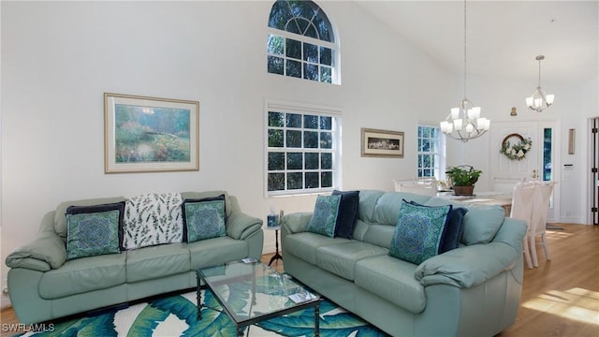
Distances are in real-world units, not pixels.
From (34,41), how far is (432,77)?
21.2 feet

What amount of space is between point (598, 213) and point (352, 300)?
261 inches

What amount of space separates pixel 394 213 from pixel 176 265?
205 cm

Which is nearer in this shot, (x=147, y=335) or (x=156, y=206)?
(x=147, y=335)

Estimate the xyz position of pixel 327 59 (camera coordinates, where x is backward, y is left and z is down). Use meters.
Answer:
(-5.12, -0.45, -1.77)

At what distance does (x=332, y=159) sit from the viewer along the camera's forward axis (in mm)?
5203

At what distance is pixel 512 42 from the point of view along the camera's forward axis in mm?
5094

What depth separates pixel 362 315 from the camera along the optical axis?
2.38 metres

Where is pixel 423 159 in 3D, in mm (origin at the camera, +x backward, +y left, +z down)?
(-6594, -2596, -186)

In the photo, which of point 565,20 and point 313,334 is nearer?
point 313,334

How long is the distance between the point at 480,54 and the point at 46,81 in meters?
6.53

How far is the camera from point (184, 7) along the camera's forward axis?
12.4 ft

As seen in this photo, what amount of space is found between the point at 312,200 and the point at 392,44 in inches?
131

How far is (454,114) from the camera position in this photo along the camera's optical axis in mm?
4266

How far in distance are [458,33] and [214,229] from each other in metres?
5.01

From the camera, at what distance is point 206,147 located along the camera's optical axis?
12.9ft

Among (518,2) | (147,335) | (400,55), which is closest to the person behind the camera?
(147,335)

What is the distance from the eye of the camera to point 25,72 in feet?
9.81

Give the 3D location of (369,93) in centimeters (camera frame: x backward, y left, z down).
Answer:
(-552, -122, -132)

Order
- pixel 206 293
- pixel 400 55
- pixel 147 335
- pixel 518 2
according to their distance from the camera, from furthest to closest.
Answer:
pixel 400 55 > pixel 518 2 > pixel 206 293 > pixel 147 335

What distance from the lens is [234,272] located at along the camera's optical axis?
2.51 m

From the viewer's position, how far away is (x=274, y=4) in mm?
4535

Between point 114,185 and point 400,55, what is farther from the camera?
point 400,55
